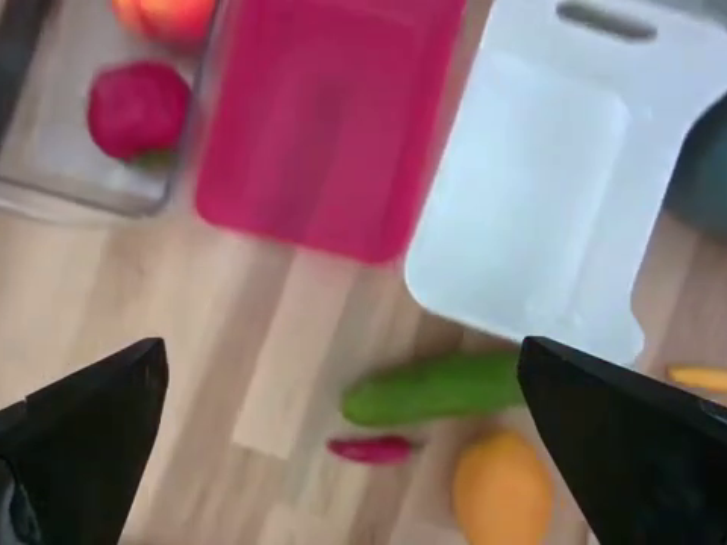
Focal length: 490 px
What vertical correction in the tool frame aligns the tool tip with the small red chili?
I'd say 16.9 cm down.
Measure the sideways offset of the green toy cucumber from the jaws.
7.4 cm right or so.
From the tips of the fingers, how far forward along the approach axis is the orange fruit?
Close to 14.0 cm.
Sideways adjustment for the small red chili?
3.8 cm right.
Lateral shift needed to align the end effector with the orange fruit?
About 11.5 cm right.
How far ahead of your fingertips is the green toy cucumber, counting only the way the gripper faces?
16.8 cm from the fingertips.
